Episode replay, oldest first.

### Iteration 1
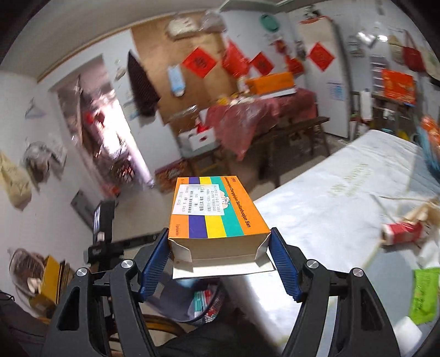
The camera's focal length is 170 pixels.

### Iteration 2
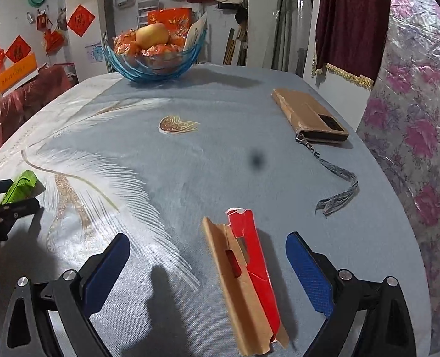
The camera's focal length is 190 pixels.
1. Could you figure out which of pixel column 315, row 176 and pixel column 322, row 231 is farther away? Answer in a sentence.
That's pixel column 315, row 176.
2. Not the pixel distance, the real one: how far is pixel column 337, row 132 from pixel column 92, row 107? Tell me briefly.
Around 44 centimetres.
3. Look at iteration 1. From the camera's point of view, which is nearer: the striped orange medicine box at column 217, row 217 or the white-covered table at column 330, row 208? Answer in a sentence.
I'd say the striped orange medicine box.
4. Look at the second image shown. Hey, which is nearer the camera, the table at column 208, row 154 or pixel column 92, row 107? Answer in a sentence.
That would be the table at column 208, row 154.
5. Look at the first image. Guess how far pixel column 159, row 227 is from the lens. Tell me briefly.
151 centimetres.
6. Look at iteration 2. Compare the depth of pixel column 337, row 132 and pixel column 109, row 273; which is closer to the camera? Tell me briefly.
Closer: pixel column 109, row 273
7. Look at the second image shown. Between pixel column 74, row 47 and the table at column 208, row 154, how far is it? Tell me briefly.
Roughly 265 centimetres in a straight line.
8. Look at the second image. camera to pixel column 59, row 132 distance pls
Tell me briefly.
Estimated at 25 centimetres.
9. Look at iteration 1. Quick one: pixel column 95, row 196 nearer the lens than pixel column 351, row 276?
no
